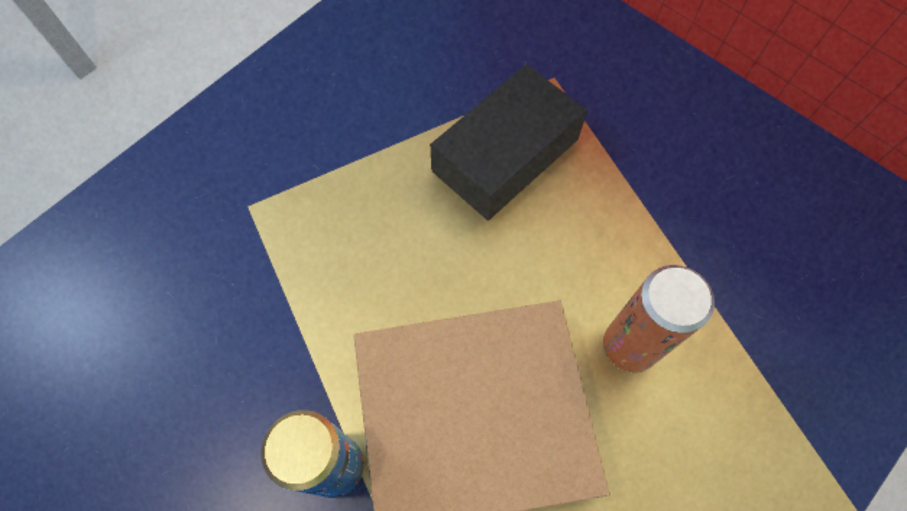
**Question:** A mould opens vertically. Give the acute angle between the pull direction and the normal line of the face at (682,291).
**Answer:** roughly 0°

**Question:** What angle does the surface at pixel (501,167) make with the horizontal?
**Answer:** roughly 0°

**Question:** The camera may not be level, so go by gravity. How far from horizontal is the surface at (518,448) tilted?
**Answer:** roughly 0°

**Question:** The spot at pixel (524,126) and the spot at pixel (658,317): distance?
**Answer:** roughly 25.2 centimeters

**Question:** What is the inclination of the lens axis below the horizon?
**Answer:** roughly 66°

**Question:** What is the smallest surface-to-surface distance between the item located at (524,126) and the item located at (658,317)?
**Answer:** roughly 15.8 centimeters

